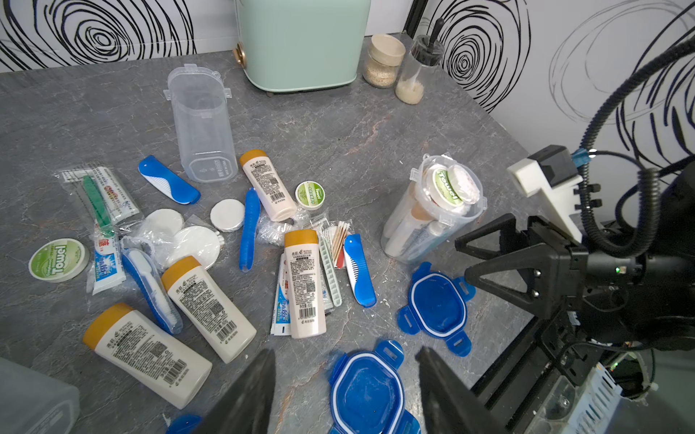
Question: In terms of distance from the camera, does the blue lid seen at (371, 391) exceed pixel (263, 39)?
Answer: No.

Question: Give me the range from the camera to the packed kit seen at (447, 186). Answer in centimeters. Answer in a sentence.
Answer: The packed kit seen at (447, 186) sits 25.9 cm from the camera.

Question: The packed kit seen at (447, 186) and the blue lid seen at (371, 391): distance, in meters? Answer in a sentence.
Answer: A straight line from the packed kit seen at (447, 186) to the blue lid seen at (371, 391) would be 0.233 m long.

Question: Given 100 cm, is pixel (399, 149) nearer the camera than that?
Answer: Yes.

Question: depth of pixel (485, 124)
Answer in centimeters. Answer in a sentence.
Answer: Relative to the camera, pixel (485, 124) sits at a depth of 59.5 cm.

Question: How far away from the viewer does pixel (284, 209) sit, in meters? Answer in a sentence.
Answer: The z-distance from the camera to pixel (284, 209) is 0.336 m.

